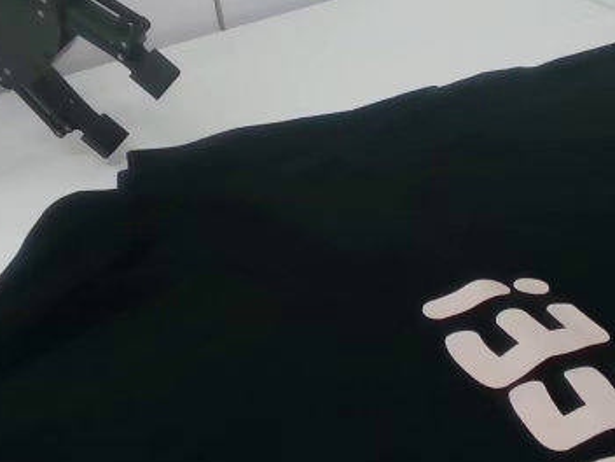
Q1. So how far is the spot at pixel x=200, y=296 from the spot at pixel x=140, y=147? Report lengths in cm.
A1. 17.9

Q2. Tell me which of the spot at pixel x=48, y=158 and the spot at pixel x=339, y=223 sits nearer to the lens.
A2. spot at pixel x=339, y=223

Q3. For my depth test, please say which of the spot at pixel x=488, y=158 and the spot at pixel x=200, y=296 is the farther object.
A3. spot at pixel x=488, y=158

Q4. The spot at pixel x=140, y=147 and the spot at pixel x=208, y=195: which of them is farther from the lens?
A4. spot at pixel x=140, y=147

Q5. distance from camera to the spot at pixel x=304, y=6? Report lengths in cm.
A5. 77.5

